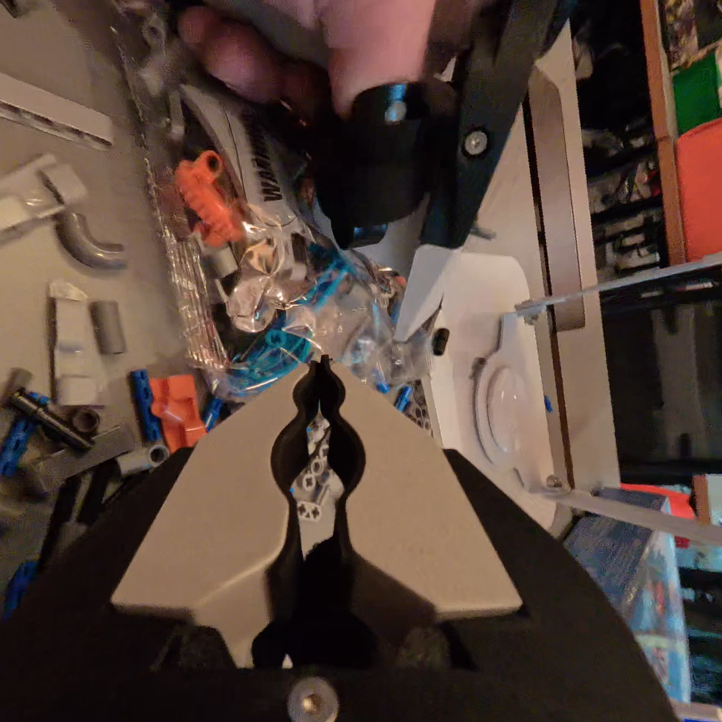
Range to the bag at (276, 282)?
Answer:
16 centimeters
I need to know which of pixel (665, 526) and pixel (15, 447) is farther from the camera.
Answer:
pixel (665, 526)
Of pixel (457, 557) and pixel (708, 238), which has the smaller depth?
Answer:
pixel (457, 557)
Which is the closer of the two, pixel (491, 220) or pixel (392, 353)?
Answer:
pixel (392, 353)
What depth does the camera see pixel (596, 596) at?
Answer:
7 centimeters
Pixel (15, 447) from the bag at (276, 282), distance?
Answer:
9 centimeters
If I drew a straight line from pixel (596, 596) to pixel (457, 557), how long would it be?
Answer:
2 centimeters
